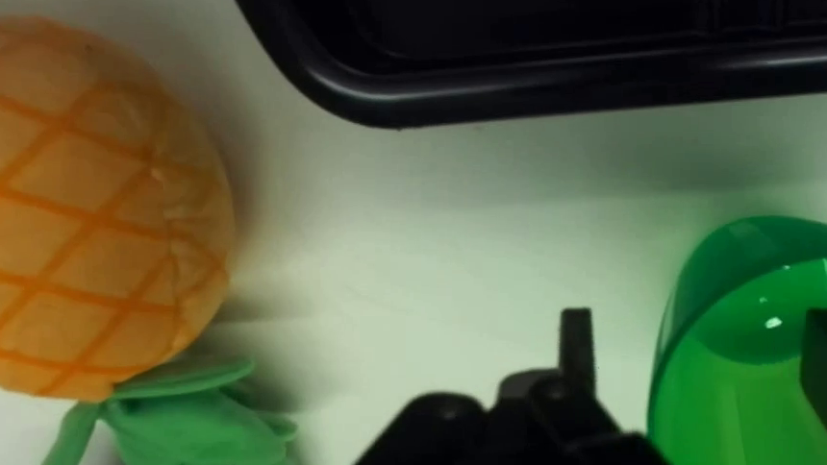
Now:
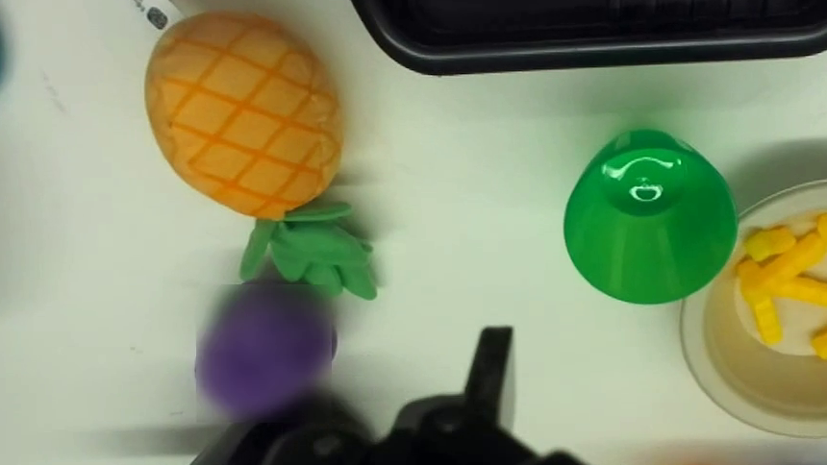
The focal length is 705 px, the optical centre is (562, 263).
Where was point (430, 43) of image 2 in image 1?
[378, 71]
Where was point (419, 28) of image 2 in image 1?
[363, 49]
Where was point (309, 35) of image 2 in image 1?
[180, 72]
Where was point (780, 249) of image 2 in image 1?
out of view
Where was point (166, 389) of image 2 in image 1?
out of view
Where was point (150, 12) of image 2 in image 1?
out of view
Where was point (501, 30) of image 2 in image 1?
[509, 50]
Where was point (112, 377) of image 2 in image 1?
out of view
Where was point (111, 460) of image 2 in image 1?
out of view
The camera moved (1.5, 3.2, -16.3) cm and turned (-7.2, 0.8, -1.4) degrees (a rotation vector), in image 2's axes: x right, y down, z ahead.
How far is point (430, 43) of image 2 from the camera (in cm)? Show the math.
Match in image 1: (378, 71)
Lens distortion: small
With the camera's turn undone = (378, 71) rotated by (7.2, -0.8, 1.4) degrees = (365, -34)
Parallax in y = -34 - 43 = -77 px
Pixels from centre = -34 - 263 = -297 px
Depth = (focal length * move down - pixels from centre * move ahead) / parallax = (705 * 3.2 - (-297) * (-16.3)) / (-77) = (2256 - 4841.1) / (-77) = -2585.1 / (-77) = 33.6 cm
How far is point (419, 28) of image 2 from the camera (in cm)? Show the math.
Match in image 1: (363, 49)
Lens distortion: small
With the camera's turn undone = (363, 49) rotated by (7.2, -0.8, 1.4) degrees = (349, -59)
Parallax in y = -59 - 28 = -87 px
Pixels from centre = -59 - 263 = -322 px
Depth = (focal length * move down - pixels from centre * move ahead) / parallax = (705 * 3.2 - (-322) * (-16.3)) / (-87) = (2256 - 5248.6) / (-87) = -2992.6 / (-87) = 34.4 cm
